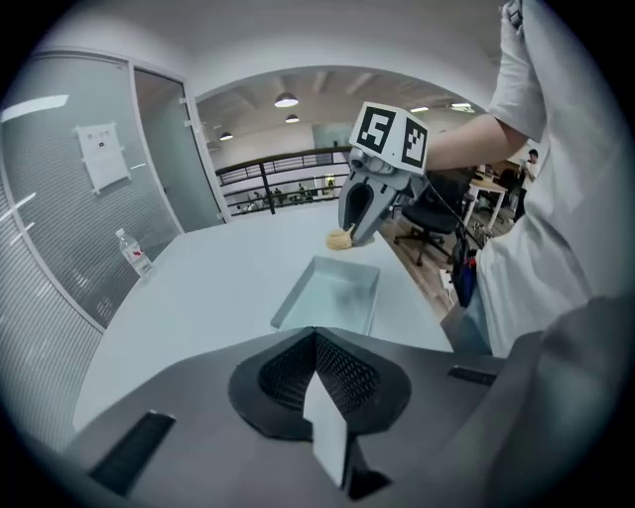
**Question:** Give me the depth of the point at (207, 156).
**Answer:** The photo places the point at (207, 156) at a depth of 145.6 centimeters.

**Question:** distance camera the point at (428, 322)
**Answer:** Seen from the camera, the point at (428, 322) lies at a depth of 22.5 centimeters.

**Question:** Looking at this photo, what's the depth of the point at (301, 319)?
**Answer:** In this image, the depth of the point at (301, 319) is roughly 26.5 centimeters.

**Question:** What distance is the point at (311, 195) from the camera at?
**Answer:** The point at (311, 195) is at a depth of 272.1 centimeters.

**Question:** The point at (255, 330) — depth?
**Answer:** The estimated depth of the point at (255, 330) from the camera is 25.6 centimeters.

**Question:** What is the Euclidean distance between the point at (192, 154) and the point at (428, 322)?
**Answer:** Measured point to point, the point at (192, 154) and the point at (428, 322) are 243.1 centimeters apart.

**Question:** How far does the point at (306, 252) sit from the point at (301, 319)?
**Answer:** The real-world distance between the point at (301, 319) and the point at (306, 252) is approximately 20.1 centimeters.

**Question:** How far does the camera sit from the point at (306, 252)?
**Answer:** The z-distance from the camera to the point at (306, 252) is 42.0 centimeters.

